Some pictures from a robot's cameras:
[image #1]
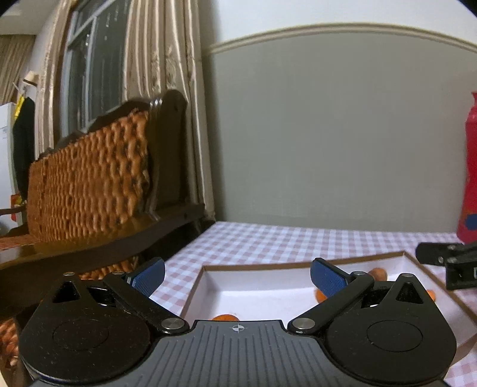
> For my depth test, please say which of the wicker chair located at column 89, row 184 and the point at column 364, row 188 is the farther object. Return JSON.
{"result": "wicker chair located at column 89, row 184"}
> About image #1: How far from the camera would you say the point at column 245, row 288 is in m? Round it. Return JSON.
{"result_m": 0.31}
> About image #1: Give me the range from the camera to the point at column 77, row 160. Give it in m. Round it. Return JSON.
{"result_m": 0.72}
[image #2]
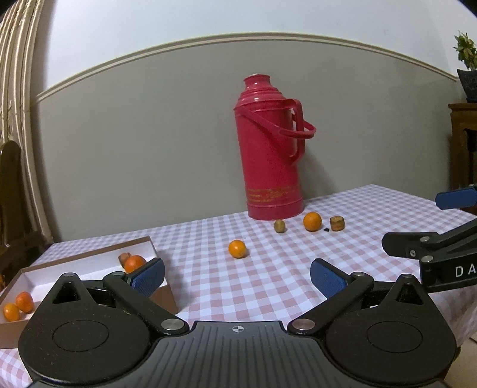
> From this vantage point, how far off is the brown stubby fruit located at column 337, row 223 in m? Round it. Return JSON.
{"result_m": 0.41}
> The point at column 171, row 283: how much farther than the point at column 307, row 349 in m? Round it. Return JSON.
{"result_m": 0.28}
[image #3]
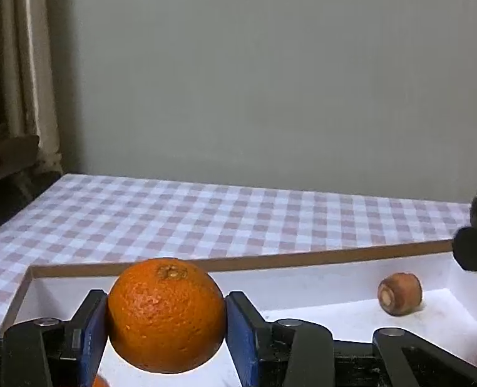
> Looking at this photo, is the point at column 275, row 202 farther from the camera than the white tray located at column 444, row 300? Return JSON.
{"result": true}
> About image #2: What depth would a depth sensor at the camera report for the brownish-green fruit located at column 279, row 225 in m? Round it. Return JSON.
{"result_m": 0.45}
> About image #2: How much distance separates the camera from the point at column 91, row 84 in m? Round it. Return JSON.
{"result_m": 0.55}
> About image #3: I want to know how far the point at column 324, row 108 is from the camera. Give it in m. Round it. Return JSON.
{"result_m": 0.57}
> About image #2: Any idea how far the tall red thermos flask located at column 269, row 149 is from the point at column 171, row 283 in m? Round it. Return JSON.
{"result_m": 0.36}
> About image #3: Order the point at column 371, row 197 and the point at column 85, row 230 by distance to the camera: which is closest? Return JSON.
{"result": "point at column 85, row 230"}
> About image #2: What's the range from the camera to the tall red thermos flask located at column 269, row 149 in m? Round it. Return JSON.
{"result_m": 0.51}
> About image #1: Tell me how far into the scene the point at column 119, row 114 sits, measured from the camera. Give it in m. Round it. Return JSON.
{"result_m": 0.64}
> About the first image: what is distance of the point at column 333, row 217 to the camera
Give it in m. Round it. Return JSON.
{"result_m": 0.56}
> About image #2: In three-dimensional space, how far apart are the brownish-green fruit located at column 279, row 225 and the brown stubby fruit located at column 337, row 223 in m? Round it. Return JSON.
{"result_m": 0.12}
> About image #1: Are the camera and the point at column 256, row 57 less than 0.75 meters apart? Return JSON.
{"result": true}
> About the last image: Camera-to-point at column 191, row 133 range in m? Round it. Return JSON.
{"result_m": 0.62}
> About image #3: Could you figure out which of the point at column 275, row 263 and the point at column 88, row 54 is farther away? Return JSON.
{"result": "point at column 88, row 54"}
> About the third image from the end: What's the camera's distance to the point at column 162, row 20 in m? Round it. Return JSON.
{"result_m": 0.53}
